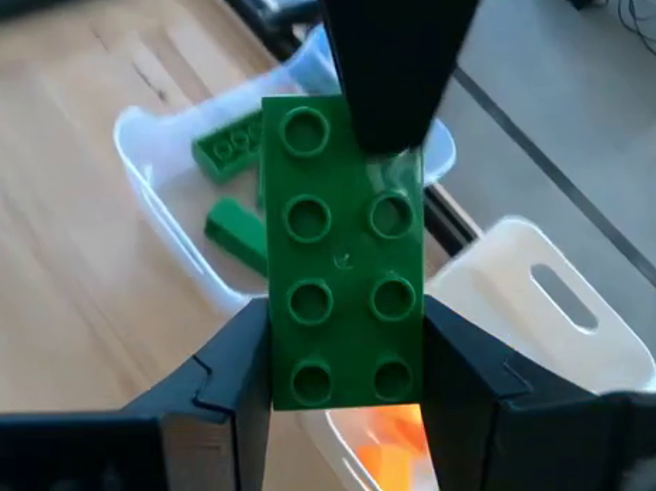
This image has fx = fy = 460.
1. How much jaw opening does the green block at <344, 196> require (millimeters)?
29 mm.
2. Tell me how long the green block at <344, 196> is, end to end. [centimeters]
6.0 cm.
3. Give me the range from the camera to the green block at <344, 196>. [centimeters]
8.7 cm.
